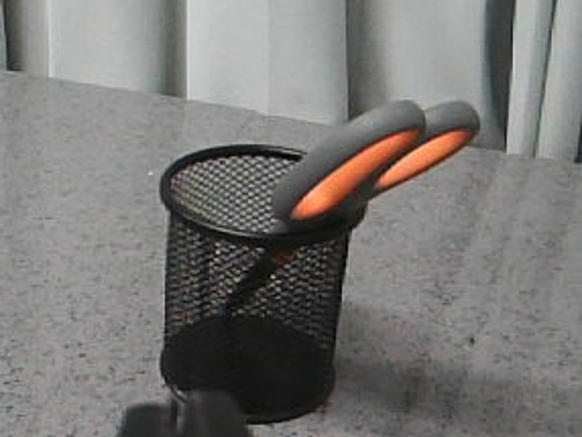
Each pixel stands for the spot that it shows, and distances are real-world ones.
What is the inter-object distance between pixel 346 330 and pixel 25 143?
292 mm

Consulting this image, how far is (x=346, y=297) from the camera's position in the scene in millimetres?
538

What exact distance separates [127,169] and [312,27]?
18.9cm

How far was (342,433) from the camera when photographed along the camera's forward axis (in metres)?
0.44

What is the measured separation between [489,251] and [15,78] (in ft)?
1.34

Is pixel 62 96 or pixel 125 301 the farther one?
pixel 62 96

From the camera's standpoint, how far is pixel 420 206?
64.4 centimetres

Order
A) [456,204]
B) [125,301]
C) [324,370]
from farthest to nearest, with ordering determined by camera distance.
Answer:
1. [456,204]
2. [125,301]
3. [324,370]

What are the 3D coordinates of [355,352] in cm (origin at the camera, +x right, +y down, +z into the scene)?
(3.1, 6.6, 49.5)

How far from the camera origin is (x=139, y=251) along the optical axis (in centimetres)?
56.2

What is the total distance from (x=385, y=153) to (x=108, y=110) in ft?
1.31

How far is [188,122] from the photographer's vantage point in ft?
2.41

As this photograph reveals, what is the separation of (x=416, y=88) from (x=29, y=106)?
0.30 metres

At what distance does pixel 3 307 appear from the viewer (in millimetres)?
499

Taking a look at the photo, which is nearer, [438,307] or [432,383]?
[432,383]

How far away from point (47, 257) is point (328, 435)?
0.660ft

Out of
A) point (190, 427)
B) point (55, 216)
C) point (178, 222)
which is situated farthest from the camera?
point (55, 216)

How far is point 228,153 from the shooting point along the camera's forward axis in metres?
0.46

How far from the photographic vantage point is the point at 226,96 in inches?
30.82

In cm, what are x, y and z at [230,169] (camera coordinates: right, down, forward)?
(-2.8, -2.3, 46.4)

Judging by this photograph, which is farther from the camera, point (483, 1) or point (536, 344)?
point (483, 1)

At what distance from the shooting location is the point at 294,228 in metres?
0.40

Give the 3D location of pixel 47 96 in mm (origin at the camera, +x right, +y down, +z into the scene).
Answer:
(-188, -95, 757)
